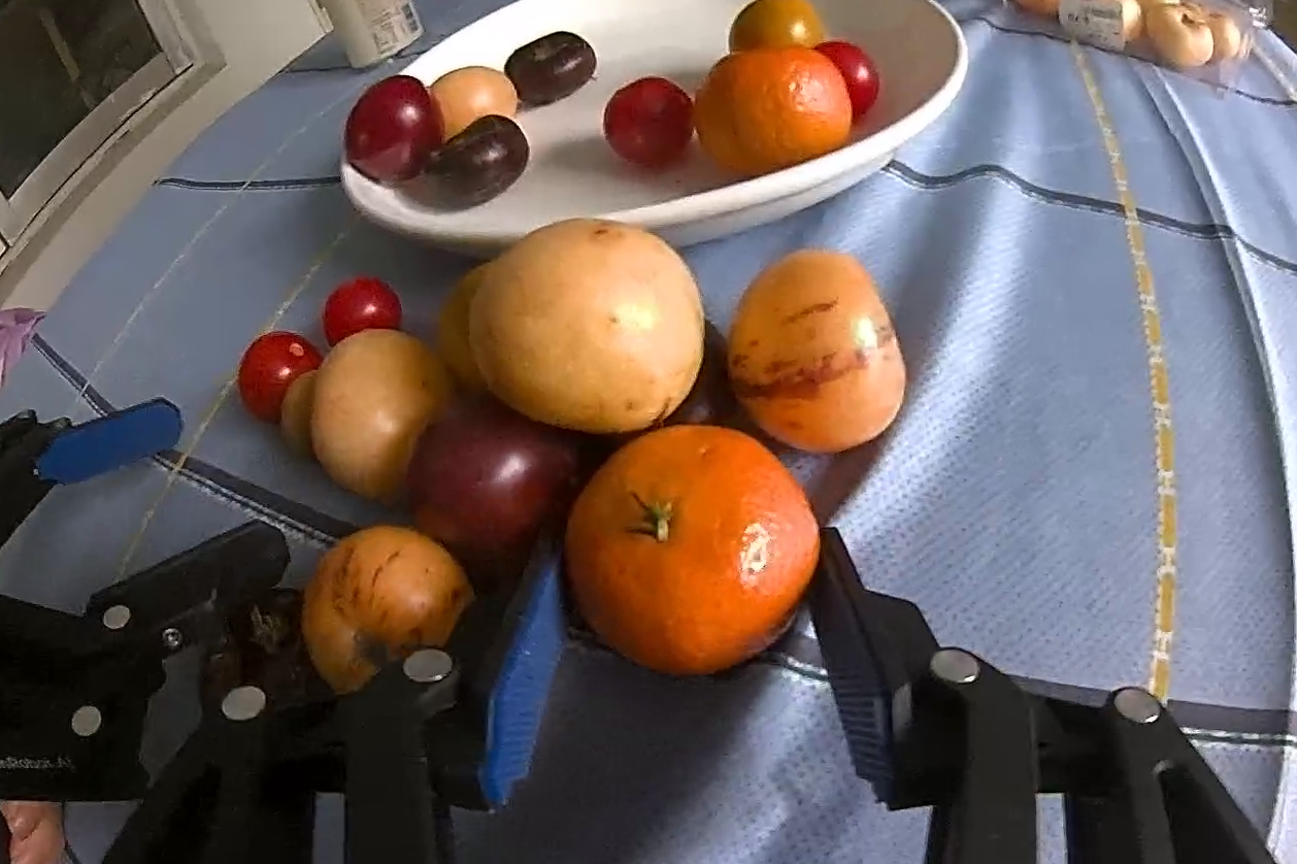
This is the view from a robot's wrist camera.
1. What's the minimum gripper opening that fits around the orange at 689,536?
4.4cm.
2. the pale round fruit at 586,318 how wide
4.5cm.
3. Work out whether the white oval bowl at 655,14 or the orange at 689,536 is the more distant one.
The white oval bowl.
